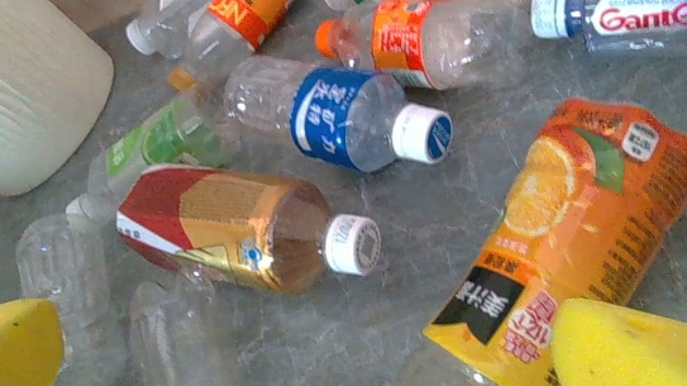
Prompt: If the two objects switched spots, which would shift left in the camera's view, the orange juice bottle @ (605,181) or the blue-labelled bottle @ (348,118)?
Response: the orange juice bottle

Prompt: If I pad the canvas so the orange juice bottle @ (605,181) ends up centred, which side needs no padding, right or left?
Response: left

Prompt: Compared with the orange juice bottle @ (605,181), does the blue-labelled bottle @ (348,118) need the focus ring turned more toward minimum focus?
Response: no

